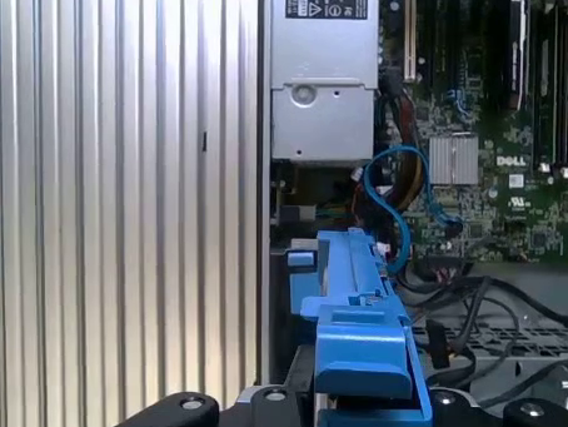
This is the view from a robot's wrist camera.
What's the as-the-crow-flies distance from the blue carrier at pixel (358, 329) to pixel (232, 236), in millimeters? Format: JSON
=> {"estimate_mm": 377}
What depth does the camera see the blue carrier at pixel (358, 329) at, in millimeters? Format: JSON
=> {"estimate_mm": 111}
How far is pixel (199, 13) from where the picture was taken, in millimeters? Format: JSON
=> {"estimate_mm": 476}
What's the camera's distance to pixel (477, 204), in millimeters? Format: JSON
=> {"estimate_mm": 439}
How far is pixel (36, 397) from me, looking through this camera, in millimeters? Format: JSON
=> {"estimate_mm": 503}
